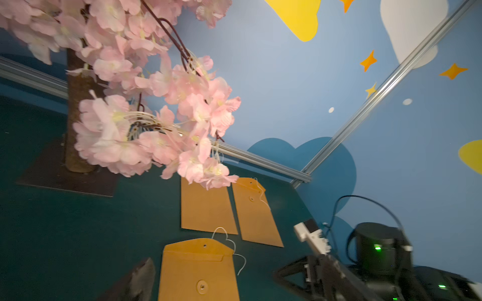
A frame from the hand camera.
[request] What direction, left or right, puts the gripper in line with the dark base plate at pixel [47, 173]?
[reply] left
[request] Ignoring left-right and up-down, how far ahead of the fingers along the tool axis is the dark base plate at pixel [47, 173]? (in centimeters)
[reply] 21.9 cm
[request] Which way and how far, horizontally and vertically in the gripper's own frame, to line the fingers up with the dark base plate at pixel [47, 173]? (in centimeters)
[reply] left by 36.4 cm / down by 7.3 cm
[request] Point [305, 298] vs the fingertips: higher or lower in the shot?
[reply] lower
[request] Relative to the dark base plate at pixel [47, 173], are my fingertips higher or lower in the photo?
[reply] lower
